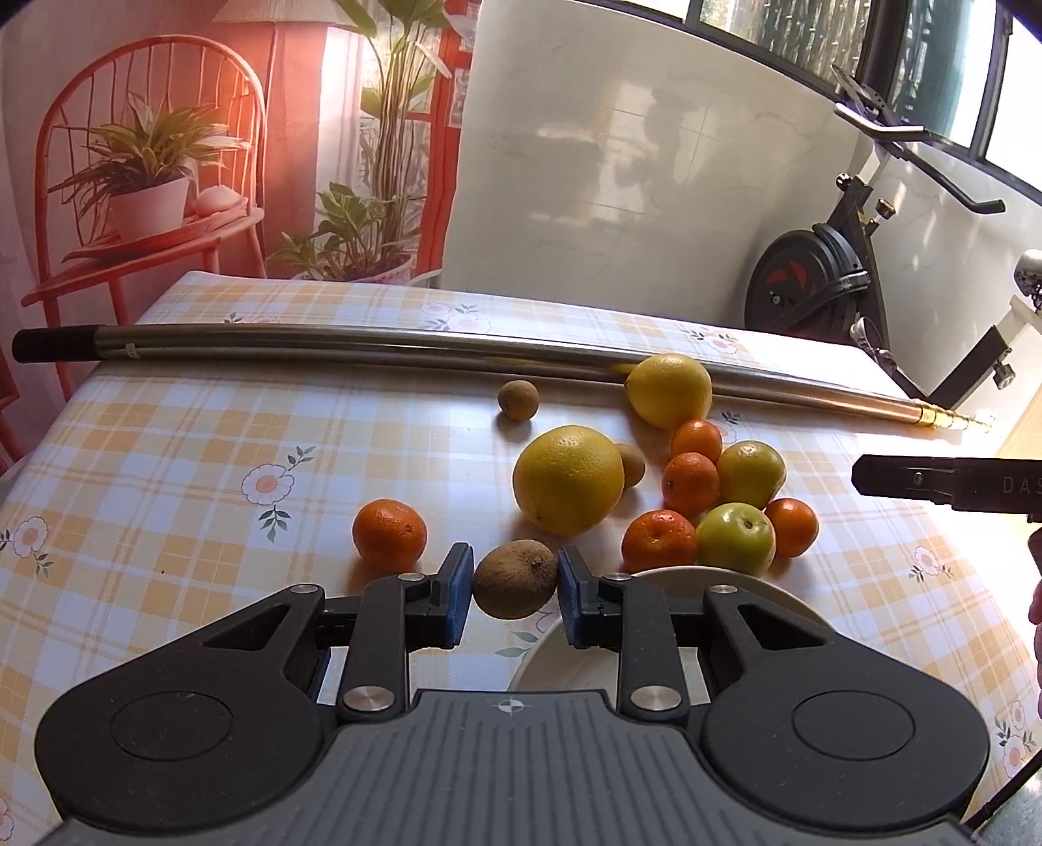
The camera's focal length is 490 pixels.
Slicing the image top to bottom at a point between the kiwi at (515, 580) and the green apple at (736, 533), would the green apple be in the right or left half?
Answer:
Right.
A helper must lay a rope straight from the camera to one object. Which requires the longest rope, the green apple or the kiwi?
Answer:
The green apple.
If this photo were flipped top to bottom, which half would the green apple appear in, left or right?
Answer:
Right.
